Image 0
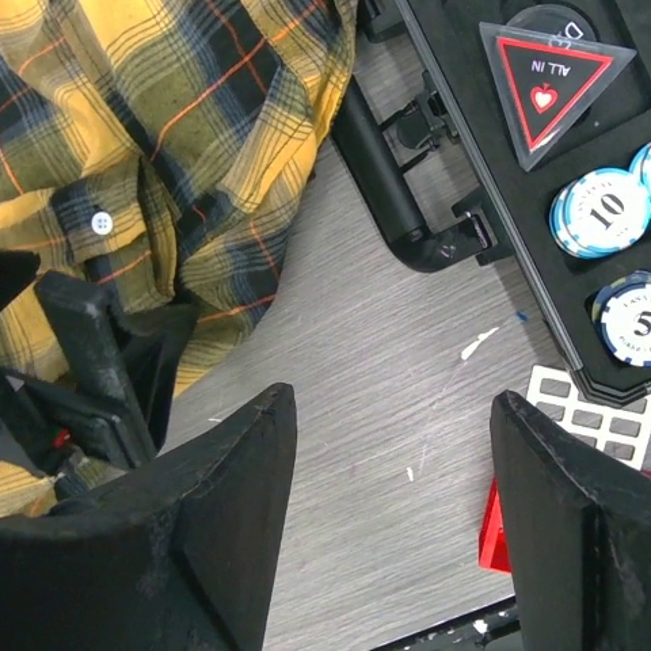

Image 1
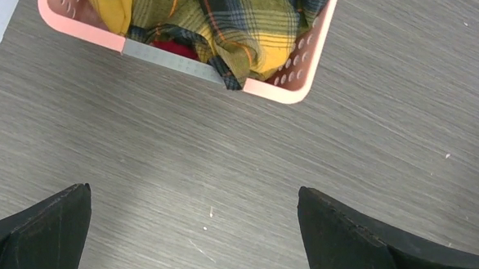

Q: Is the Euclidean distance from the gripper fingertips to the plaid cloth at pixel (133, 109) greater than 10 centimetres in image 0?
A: Yes.
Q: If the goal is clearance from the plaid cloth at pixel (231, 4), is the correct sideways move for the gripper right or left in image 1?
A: Left.
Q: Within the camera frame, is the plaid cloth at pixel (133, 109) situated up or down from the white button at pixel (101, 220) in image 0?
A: Up.
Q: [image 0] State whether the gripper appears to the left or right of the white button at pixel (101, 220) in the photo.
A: Right.
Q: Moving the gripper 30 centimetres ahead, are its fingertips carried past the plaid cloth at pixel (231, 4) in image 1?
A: Yes.
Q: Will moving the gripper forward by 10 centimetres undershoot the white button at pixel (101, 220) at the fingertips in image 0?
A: Yes.
